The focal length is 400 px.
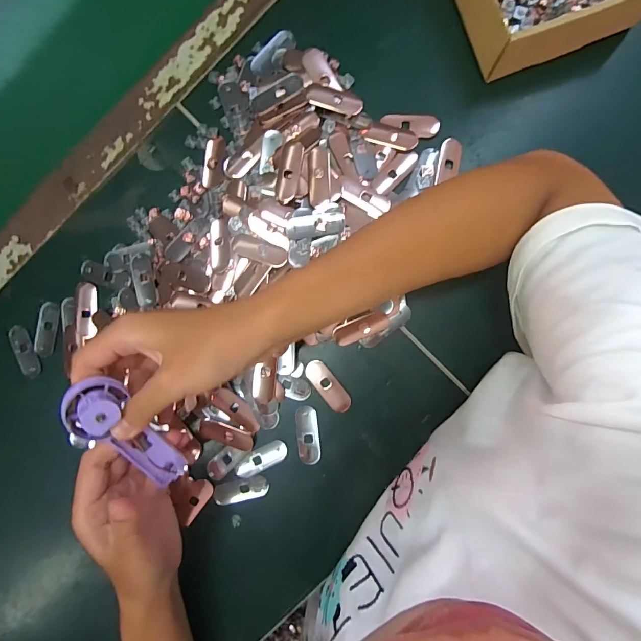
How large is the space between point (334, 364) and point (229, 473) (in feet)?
0.44

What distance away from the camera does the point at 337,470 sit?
0.35 meters

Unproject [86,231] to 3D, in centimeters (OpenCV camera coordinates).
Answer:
(-21.5, -8.2, 36.3)

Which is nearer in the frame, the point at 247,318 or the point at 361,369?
the point at 247,318

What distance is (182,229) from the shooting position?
0.36 metres

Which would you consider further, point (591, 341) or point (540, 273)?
point (540, 273)

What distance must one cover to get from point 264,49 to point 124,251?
0.717ft

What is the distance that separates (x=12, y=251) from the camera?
1.216 ft

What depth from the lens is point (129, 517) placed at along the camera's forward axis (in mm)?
237

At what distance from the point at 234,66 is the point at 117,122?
12.1cm

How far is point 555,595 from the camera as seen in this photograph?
0.17 metres

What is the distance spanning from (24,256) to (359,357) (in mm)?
327

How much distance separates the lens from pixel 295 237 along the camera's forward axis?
1.104 ft

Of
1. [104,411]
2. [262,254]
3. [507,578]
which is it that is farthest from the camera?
[262,254]

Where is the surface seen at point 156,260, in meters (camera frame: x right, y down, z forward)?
(-0.147, -0.053, 0.355)

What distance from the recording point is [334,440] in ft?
1.14

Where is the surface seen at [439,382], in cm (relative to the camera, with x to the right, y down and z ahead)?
(10.2, 5.3, 34.5)

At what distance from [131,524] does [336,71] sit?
15.15 inches

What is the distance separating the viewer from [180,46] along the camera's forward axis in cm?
37.0

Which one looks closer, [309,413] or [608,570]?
[608,570]

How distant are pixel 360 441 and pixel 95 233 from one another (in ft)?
1.00

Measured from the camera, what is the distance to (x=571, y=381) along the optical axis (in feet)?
0.67

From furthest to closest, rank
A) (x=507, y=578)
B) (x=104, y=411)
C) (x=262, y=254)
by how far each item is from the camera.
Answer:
(x=262, y=254), (x=104, y=411), (x=507, y=578)
